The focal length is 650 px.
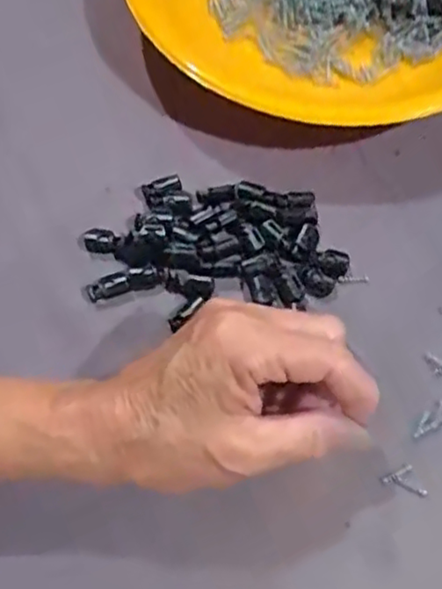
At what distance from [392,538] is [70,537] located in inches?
5.70

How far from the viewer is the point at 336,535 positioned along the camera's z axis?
11.21 inches

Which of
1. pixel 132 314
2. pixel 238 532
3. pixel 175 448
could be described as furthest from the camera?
pixel 132 314

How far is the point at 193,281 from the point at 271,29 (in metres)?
0.179

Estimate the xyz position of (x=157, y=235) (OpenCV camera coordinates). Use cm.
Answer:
(-3.2, -3.0, 35.2)

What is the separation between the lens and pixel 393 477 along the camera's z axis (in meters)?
0.295

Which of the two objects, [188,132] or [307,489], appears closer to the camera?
[307,489]

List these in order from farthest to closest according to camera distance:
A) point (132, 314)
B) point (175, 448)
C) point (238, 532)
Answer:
1. point (132, 314)
2. point (238, 532)
3. point (175, 448)

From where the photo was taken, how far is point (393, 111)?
35.1 cm

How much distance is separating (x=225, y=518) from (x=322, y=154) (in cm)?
20.9

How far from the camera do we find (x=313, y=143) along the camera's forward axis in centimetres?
37.7

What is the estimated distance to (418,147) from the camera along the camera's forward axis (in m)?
0.376

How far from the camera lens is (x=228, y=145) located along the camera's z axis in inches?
14.87

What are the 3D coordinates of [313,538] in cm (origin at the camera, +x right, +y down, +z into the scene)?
(4.1, 11.0, 28.4)

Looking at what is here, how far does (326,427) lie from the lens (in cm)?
26.9

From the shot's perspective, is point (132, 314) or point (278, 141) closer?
point (132, 314)

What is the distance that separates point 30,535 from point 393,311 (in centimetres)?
20.4

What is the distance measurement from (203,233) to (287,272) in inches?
1.97

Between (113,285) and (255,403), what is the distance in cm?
11.6

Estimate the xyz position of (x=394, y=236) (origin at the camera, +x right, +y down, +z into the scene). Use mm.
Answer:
(94, -31, 351)

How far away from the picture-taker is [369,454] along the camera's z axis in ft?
0.979

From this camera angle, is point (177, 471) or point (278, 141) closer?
point (177, 471)

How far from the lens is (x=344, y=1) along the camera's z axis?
1.328 ft
